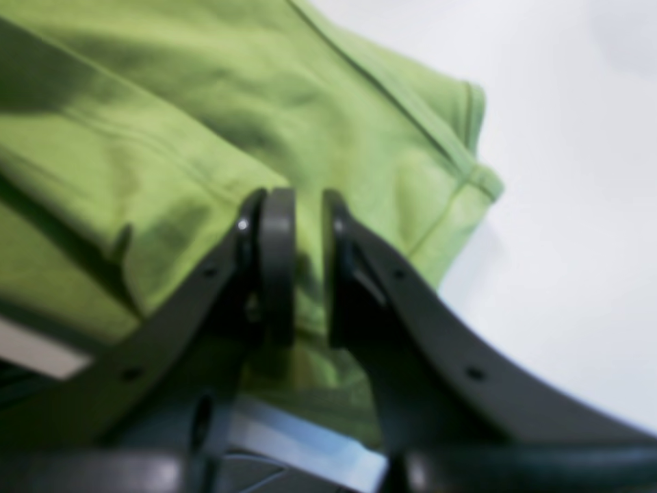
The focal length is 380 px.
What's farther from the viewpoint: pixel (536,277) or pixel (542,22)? pixel (542,22)
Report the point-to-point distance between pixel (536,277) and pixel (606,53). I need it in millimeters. 160
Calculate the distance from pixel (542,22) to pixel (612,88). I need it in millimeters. 59
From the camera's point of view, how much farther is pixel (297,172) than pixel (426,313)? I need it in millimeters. 61
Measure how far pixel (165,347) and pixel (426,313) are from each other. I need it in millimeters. 48
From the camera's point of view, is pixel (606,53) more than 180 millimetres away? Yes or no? yes
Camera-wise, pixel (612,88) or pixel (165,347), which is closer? pixel (165,347)
